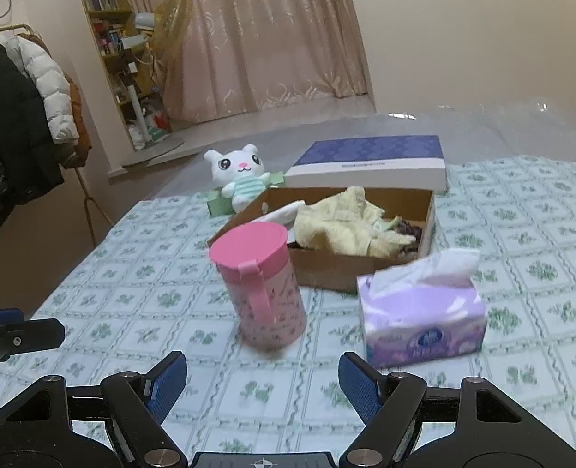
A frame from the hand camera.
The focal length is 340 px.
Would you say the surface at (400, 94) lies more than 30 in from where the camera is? yes
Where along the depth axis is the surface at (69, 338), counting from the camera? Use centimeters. 50.7 cm
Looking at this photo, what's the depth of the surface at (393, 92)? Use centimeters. 138.8 cm
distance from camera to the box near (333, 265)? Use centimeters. 46.3 cm
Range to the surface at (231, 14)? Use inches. 76.2 in
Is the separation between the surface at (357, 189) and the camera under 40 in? yes
